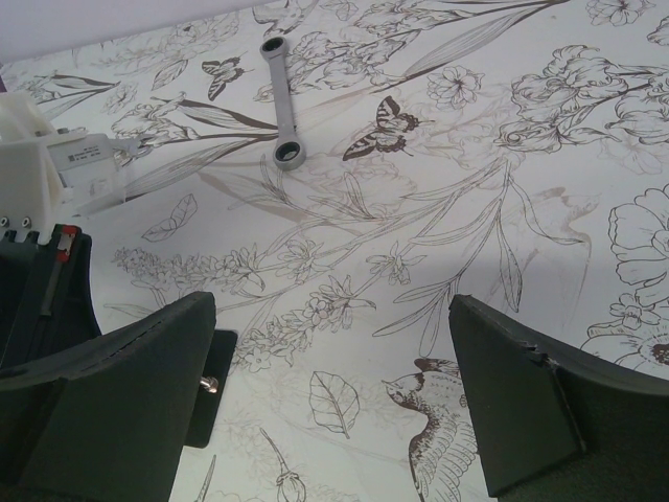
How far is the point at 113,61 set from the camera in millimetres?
645

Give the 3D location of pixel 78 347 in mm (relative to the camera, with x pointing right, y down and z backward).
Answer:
(-57, 21, -90)

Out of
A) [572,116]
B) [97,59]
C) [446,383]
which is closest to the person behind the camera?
[446,383]

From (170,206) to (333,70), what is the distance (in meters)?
0.238

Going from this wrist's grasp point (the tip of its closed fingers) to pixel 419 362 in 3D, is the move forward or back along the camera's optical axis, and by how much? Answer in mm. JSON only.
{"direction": "forward", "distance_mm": 127}

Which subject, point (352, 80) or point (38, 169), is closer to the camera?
point (38, 169)

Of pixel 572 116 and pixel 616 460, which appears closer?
pixel 616 460

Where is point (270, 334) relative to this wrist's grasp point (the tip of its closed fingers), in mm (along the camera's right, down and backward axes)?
(-47, 45, -170)

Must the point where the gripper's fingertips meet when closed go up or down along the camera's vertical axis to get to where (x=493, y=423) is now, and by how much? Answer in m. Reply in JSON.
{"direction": "down", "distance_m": 0.027}

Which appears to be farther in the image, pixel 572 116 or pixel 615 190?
pixel 572 116

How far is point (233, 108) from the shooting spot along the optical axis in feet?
1.593

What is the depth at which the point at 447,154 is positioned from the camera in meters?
0.361

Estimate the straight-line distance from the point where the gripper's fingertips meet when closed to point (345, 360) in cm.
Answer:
15.4

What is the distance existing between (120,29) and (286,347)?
66.9cm

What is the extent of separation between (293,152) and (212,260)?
136 mm

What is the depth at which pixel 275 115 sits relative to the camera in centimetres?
45.6

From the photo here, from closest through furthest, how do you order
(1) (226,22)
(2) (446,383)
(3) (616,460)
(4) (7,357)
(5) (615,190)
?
(3) (616,460), (4) (7,357), (2) (446,383), (5) (615,190), (1) (226,22)

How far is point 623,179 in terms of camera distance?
0.993ft

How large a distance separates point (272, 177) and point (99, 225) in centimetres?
20.4

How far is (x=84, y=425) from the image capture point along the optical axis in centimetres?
7.3

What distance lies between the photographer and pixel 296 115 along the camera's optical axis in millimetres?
446

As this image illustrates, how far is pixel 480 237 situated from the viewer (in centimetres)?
31.1

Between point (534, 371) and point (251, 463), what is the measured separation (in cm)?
24.0

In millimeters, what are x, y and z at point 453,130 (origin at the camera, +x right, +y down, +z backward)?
(105, -112, -374)

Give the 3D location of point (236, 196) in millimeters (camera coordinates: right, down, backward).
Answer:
(-100, -57, -408)

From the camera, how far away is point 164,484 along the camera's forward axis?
10.8 centimetres
